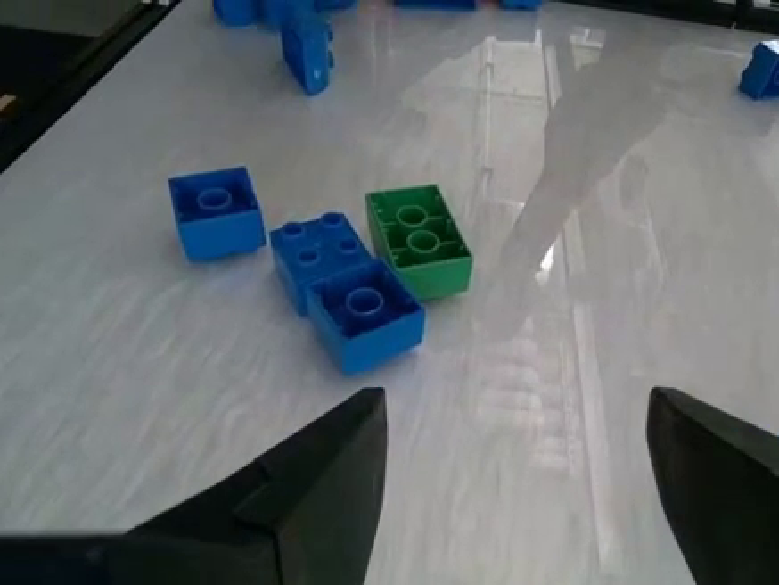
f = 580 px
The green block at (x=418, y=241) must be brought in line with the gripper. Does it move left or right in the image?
Right
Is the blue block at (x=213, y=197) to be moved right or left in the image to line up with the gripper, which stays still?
Right
